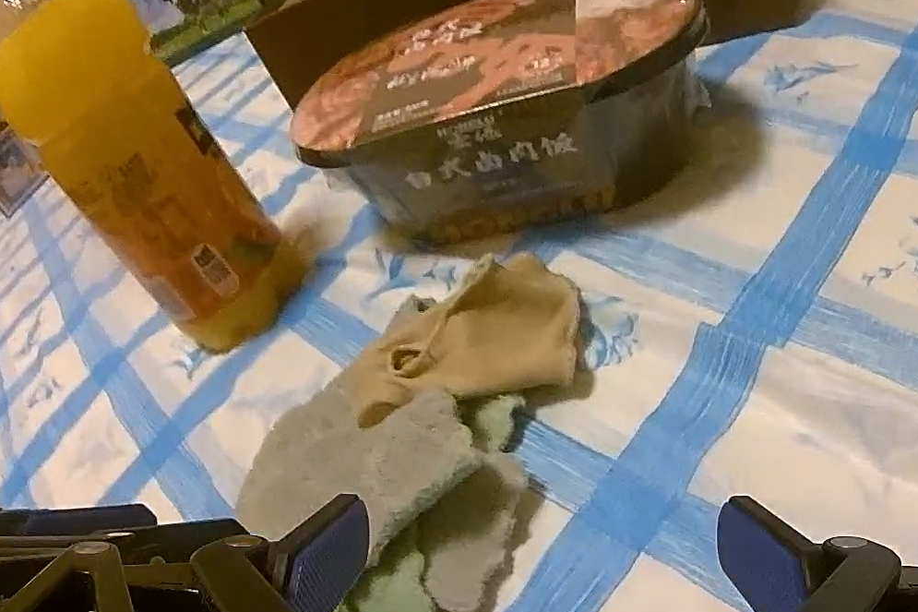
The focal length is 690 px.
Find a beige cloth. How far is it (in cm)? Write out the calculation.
Pixel: (501, 333)
Endpoints: (359, 355), (579, 309)
Span in pixels = sqrt((579 - 359)**2 + (355 - 309)**2) = 225 px
Real span ~ 9.4 cm
Distance from the camera = focal length * real span / span in pixels = 690 * 9.4 / 225 = 28.8 cm
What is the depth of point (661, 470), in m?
0.237
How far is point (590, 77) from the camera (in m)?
0.260
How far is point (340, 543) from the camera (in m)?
0.117
